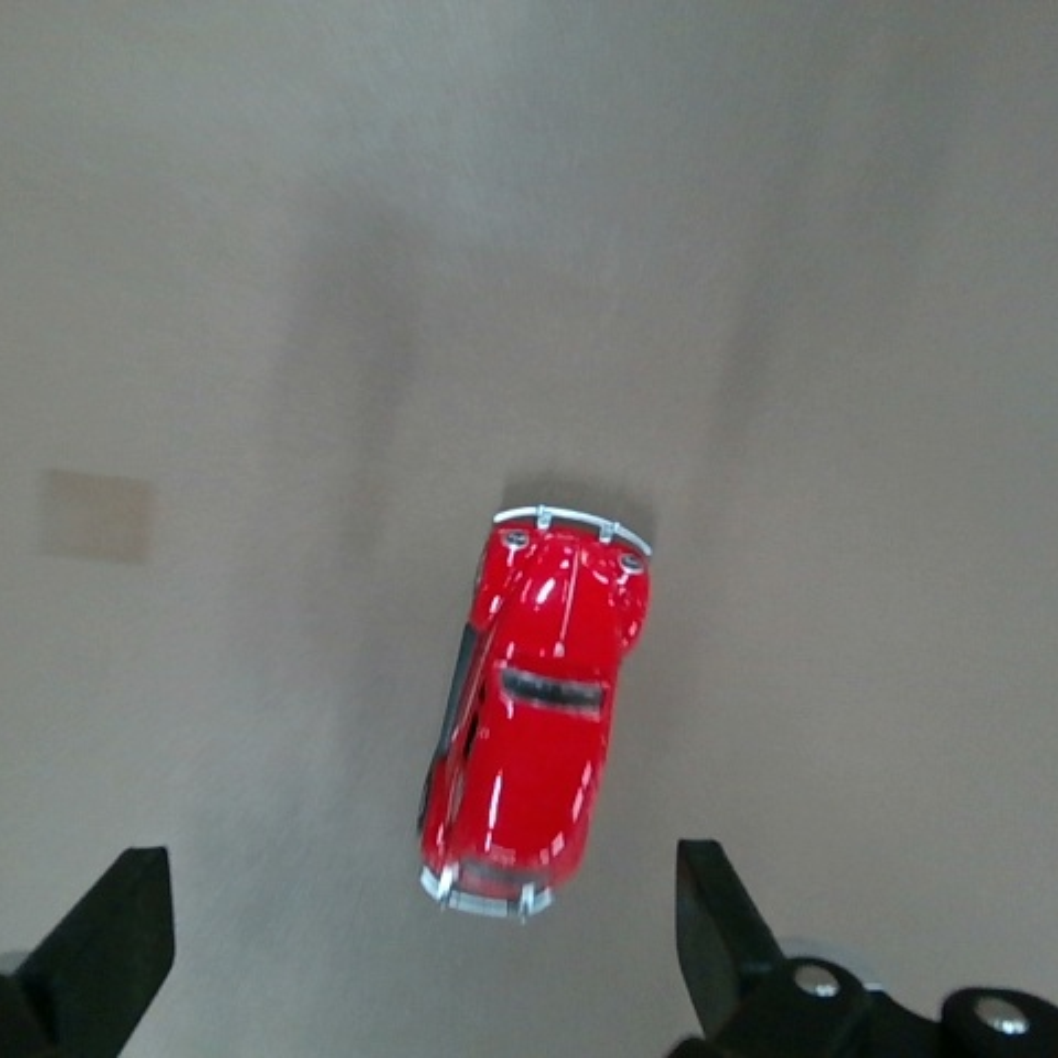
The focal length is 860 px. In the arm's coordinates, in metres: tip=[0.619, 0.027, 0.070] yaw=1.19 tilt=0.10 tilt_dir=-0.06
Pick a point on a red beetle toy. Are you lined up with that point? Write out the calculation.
Red beetle toy: pixel (532, 710)
Where the gripper would land: (436, 724)
Offset right in the picture ≈ 0.024 m
Offset up in the picture ≈ 0.012 m
Picture right, in the arm's axes = (cos(yaw), sin(yaw)) = (cos(1.19), sin(1.19)) = (0.372, 0.928)
Picture up, in the arm's axes = (-sin(yaw), cos(yaw)) = (-0.928, 0.372)
Move = offset right × picture right + offset up × picture up = 0.024 × (0.372, 0.928) + 0.012 × (-0.928, 0.372) = (-0.002, 0.027) m
Target = tip + move = (0.619, 0.027) + (-0.002, 0.027) = (0.617, 0.054) m
Length of the move = √((-0.002)² + 0.027²) = 0.027 m
Lined up (within 0.02 m)? 0.027 ≥ 0.02, so no
